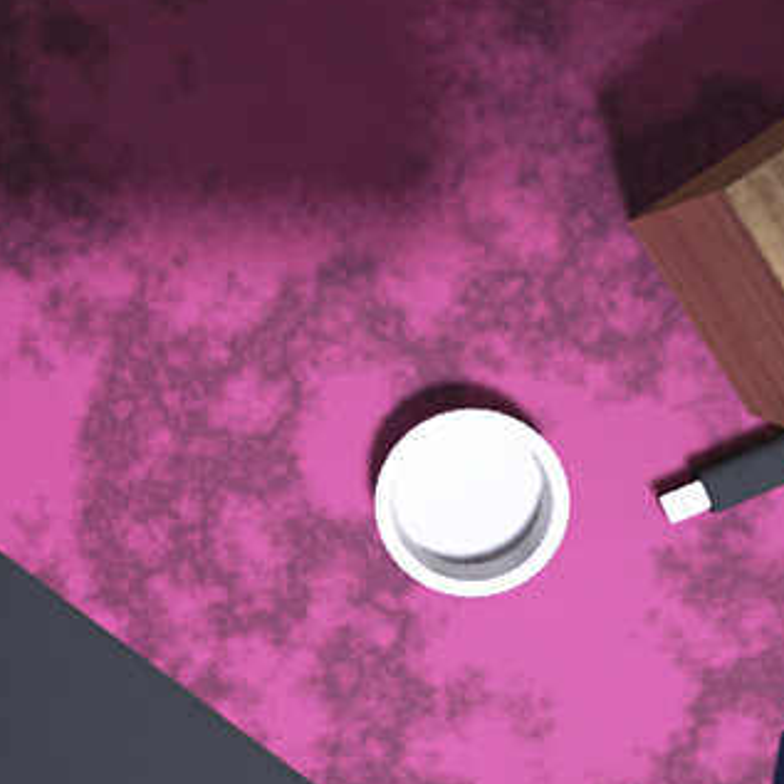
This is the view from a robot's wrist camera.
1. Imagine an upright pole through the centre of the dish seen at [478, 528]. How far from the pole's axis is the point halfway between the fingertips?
0.027 meters
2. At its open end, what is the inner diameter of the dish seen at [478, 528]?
0.047 meters
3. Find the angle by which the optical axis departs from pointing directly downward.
6°
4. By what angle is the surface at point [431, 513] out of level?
0°
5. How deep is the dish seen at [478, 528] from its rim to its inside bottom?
0.014 meters
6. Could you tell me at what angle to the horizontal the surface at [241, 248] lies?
0°
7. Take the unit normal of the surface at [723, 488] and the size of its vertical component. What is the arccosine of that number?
1°
